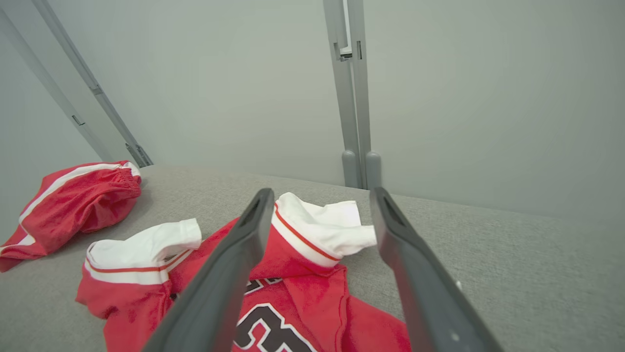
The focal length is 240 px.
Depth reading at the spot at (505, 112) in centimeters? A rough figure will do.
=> The depth of the spot at (505, 112) is 45 cm.
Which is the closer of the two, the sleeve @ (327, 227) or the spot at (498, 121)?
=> Of the sleeve @ (327, 227) and the spot at (498, 121), the one in front from the camera's view is the sleeve @ (327, 227).
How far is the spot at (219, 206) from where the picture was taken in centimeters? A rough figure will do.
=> The camera is separated from the spot at (219, 206) by 36 cm.
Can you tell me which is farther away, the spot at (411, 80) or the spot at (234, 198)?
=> Depth comparison of the spot at (411, 80) and the spot at (234, 198): the farther is the spot at (411, 80).
